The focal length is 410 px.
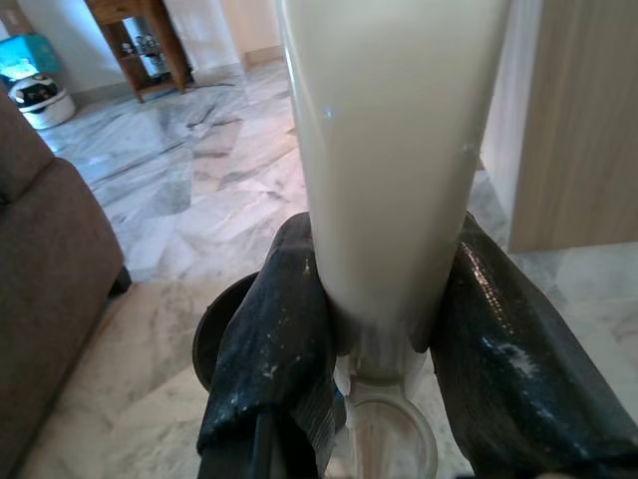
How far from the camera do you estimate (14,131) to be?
0.93m

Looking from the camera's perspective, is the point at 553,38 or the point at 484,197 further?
the point at 484,197

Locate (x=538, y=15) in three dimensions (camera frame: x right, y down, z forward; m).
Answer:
(0.388, -0.393, 0.715)

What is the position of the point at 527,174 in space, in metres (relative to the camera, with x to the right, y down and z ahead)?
(0.468, -0.141, 0.908)

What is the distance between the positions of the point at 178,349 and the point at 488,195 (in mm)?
1024

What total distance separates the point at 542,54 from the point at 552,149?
0.21 metres

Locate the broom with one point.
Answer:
[388,150]

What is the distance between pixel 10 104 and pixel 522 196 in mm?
1221

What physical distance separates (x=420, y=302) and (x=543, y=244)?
3.704 feet

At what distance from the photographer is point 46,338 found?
93.8cm

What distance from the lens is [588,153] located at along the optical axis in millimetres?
862

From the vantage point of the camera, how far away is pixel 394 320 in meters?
0.07

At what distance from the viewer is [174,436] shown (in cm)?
90.4

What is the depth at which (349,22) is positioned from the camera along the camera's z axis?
3.03 inches

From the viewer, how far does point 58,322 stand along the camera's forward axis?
3.198 ft

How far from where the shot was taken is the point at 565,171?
89.3cm

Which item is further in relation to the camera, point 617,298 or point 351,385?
point 617,298

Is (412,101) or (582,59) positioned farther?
(582,59)
